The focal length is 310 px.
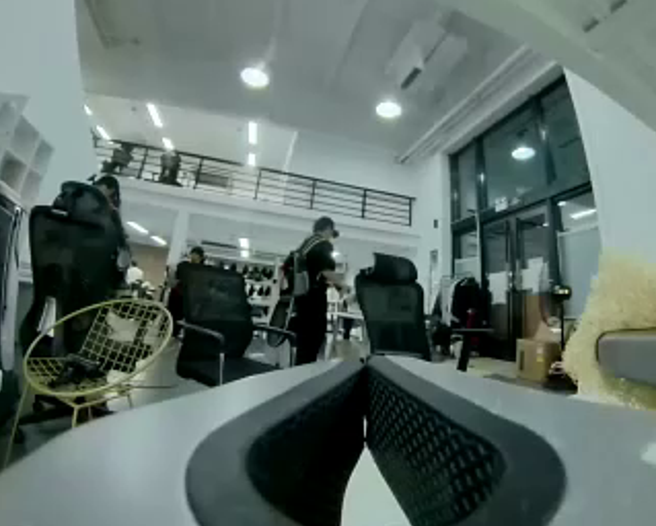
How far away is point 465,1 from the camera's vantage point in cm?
114.3

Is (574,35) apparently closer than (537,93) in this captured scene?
Yes

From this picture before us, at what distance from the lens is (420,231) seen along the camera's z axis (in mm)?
6571

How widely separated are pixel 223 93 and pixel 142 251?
3.645 m

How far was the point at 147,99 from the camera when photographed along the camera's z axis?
5.543 m

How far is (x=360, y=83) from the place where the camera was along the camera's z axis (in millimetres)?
5723

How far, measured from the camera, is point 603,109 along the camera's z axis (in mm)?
2647

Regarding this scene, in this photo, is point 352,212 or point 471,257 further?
point 352,212

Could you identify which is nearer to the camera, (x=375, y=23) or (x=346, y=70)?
(x=375, y=23)

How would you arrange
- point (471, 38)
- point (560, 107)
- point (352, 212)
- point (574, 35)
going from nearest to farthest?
point (574, 35), point (560, 107), point (471, 38), point (352, 212)

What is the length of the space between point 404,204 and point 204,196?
4.279 metres

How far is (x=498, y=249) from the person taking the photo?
4.746 metres

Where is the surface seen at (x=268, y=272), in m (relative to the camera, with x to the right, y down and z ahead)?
(-1.218, 0.202, 6.449)

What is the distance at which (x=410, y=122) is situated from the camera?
21.032 ft

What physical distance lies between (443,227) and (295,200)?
3.099 metres

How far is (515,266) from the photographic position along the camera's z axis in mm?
4375

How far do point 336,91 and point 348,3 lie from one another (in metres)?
2.150

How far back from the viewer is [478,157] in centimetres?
526.4

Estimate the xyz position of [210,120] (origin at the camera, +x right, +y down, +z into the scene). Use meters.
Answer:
(-2.611, -3.000, 6.148)

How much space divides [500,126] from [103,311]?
6005 mm

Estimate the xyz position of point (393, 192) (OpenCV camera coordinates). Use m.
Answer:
(1.493, -1.600, 6.851)

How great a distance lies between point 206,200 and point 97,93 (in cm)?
343.4

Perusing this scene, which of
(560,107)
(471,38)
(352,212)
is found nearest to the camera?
(560,107)
